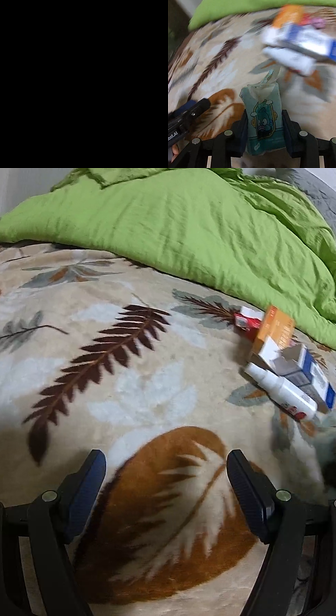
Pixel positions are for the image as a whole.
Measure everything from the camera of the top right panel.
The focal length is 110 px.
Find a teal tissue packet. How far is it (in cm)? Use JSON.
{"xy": [264, 114], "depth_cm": 9.9}
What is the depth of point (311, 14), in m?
0.247
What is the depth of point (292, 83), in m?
0.169
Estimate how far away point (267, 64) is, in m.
0.206
